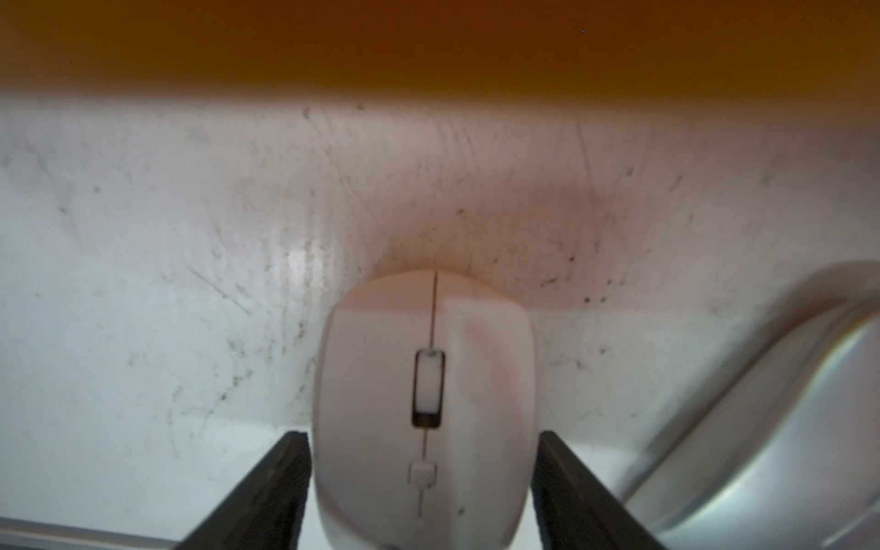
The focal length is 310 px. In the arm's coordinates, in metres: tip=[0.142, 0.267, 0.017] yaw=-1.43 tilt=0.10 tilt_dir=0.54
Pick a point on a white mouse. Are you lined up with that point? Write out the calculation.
White mouse: at (426, 420)
Spot straight below the gripper: (433, 424)
Gap right in the picture ≈ -0.001 m
Gap up in the picture ≈ 0.026 m
Picture right, in the arm's axes = (cos(yaw), sin(yaw)) = (cos(-1.43), sin(-1.43)) = (0.140, -0.990)
Picture up, in the arm's axes = (-sin(yaw), cos(yaw)) = (0.990, 0.140)
Move = gap right * picture right + gap up * picture up = -0.001 * (0.140, -0.990) + 0.026 * (0.990, 0.140) = (0.026, 0.005) m
Target = tip + move = (0.142, 0.267) + (0.026, 0.005) = (0.168, 0.272) m
Distance to move = sqrt(0.026^2 + 0.005^2) = 0.026 m
Lined up (within 0.02 m)? 0.026 >= 0.02, so no
